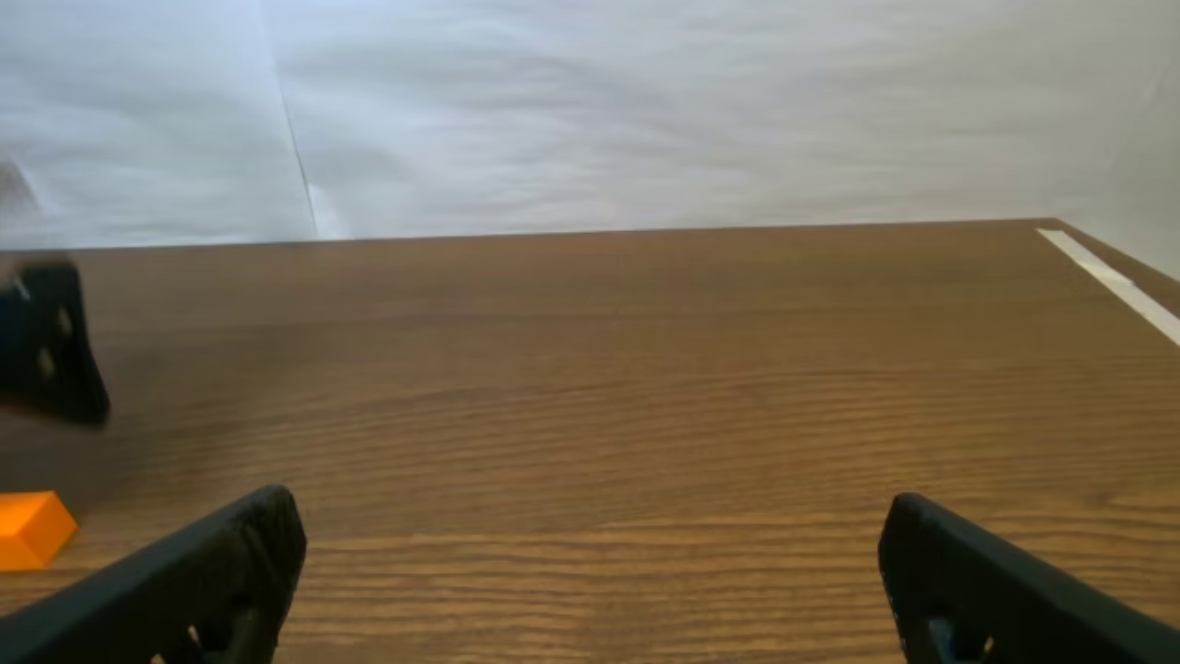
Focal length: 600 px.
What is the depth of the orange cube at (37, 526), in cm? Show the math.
Real size ~ 3.5 cm
Endpoints: (36, 493), (39, 567)
Apparent size = sqrt((39 - 36)**2 + (567 - 493)**2) = 74 px
Distance from the camera = focal length * real size / apparent size = 600 * 3.5 / 74 = 28.4 cm
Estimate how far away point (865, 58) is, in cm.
54.3
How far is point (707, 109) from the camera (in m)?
0.563
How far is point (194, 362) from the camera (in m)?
0.434
